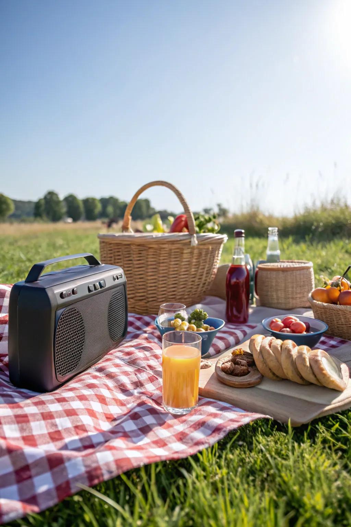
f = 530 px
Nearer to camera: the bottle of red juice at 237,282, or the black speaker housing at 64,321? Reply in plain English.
That's the black speaker housing.
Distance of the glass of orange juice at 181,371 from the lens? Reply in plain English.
The camera is 974 millimeters from the glass of orange juice at 181,371.
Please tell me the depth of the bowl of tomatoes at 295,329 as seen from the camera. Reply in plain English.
That's 1216 millimeters.
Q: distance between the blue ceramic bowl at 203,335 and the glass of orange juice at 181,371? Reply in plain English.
About 229 millimeters.
